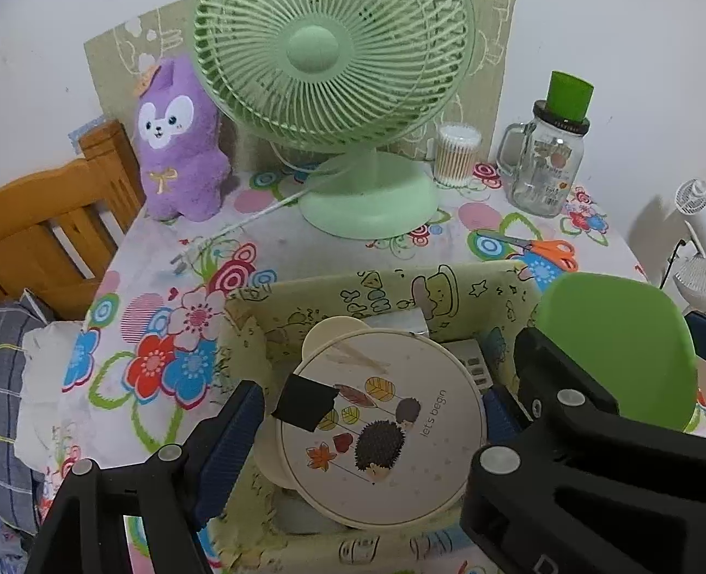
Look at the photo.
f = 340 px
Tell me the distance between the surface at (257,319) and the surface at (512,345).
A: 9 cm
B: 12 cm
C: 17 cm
C: 17 cm

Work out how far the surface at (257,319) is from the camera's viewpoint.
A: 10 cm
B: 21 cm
B: 21 cm

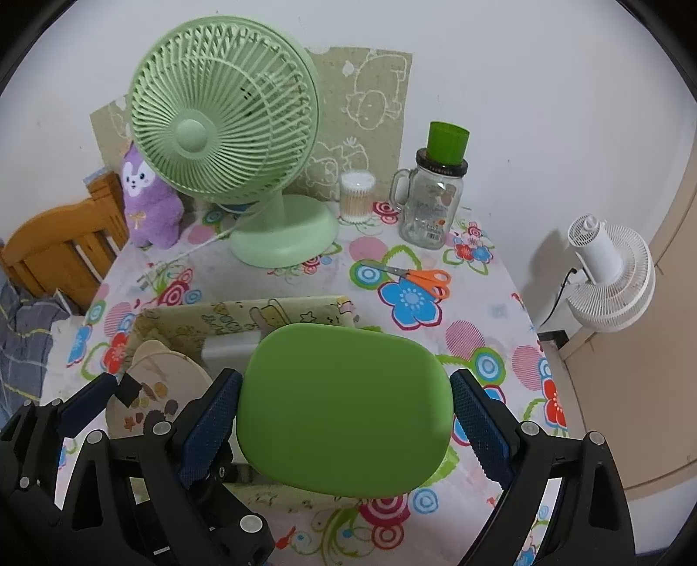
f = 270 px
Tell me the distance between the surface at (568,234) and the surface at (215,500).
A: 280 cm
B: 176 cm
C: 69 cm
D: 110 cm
C: 69 cm

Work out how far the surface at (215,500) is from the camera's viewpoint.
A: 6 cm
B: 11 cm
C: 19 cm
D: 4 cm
A: 6 cm

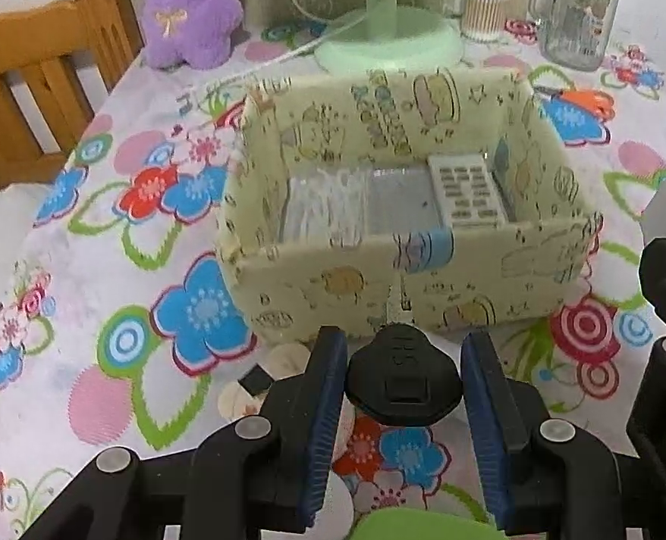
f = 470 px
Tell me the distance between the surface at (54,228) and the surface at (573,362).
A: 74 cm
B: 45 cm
B: 45 cm

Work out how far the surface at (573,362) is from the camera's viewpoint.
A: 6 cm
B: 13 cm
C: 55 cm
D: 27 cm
D: 27 cm

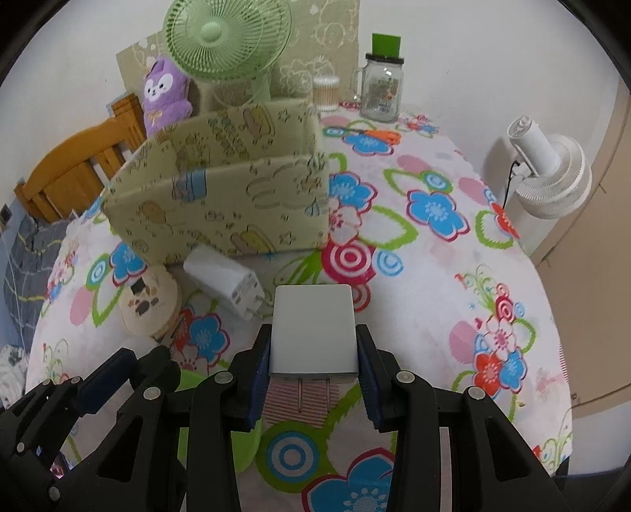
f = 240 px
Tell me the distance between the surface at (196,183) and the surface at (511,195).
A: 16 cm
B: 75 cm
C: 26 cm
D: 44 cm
B: 75 cm

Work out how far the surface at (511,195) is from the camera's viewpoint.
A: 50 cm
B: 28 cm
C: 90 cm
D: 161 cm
A: 50 cm

